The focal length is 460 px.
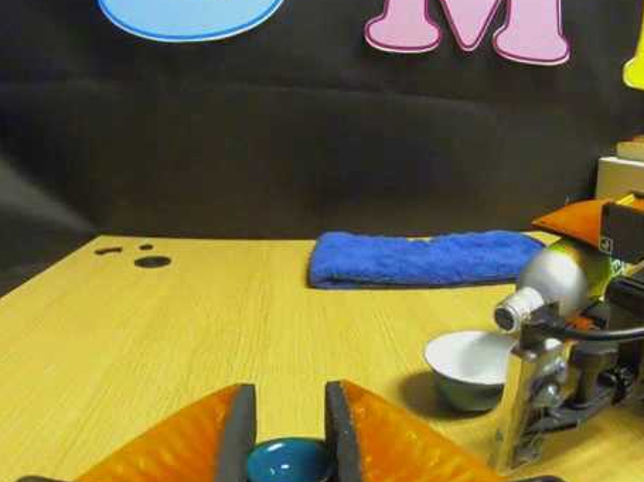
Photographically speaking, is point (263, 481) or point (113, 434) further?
point (113, 434)

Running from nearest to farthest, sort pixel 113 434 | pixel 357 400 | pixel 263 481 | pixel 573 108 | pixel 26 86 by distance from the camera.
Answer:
pixel 263 481 < pixel 357 400 < pixel 113 434 < pixel 26 86 < pixel 573 108

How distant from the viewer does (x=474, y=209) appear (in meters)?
0.745

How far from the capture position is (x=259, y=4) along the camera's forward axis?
537mm

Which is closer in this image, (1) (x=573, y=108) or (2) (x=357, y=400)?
(2) (x=357, y=400)

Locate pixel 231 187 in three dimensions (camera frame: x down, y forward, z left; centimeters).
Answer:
(-9.3, 67.6, 14.0)

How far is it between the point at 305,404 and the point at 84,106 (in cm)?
55.9

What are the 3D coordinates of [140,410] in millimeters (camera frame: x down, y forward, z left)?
(144, 284, 125)

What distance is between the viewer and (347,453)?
10.5 cm

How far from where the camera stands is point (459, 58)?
62.1 cm

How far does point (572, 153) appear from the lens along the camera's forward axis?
2.376ft

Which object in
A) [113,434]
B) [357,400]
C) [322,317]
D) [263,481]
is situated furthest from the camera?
[322,317]

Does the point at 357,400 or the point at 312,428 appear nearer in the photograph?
the point at 357,400

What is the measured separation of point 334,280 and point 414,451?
0.467 meters

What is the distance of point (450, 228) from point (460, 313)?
0.981 ft

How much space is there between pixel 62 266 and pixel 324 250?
1.238ft

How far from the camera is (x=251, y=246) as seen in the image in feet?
2.334

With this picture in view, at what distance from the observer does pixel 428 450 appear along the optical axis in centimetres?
10.5

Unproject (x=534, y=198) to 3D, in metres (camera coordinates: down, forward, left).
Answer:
(-0.076, 0.754, -0.390)

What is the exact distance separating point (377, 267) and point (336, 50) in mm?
356

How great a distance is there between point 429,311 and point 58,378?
384 millimetres

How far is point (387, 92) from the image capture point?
0.633 meters

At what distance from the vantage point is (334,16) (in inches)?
22.35
